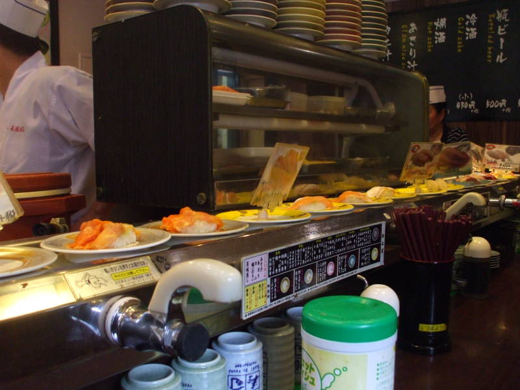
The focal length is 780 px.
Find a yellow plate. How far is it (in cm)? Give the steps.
Position in the image: (270, 218)
Edges: (216, 216), (310, 216)
Apparent size = 310 - 216 = 94 px
True size ≈ 13.6 cm
Depth = focal length * true size / apparent size = 780 * 13.6 / 94 = 112.9 cm
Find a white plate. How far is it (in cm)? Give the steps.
Position in the image: (141, 243)
Edges: (41, 246), (169, 238)
Apparent size = sqrt((169 - 41)^2 + (246 - 238)^2) = 128 px
True size ≈ 15.4 cm
Depth = focal length * true size / apparent size = 780 * 15.4 / 128 = 93.8 cm
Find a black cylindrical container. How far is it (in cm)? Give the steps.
Position in the image: (426, 307)
Edges: (422, 353), (429, 262)
Apparent size = sqrt((429 - 422)^2 + (353 - 262)^2) = 91 px
True size ≈ 12.5 cm
Depth = focal length * true size / apparent size = 780 * 12.5 / 91 = 107.1 cm
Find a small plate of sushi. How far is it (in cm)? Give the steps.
Position in the image: (104, 239)
Edges: (39, 243), (169, 235)
Apparent size = sqrt((169 - 39)^2 + (243 - 235)^2) = 130 px
True size ≈ 15.0 cm
Depth = focal length * true size / apparent size = 780 * 15.0 / 130 = 90.0 cm
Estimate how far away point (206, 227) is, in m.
1.01
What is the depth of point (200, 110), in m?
1.18
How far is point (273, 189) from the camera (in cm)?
116.4
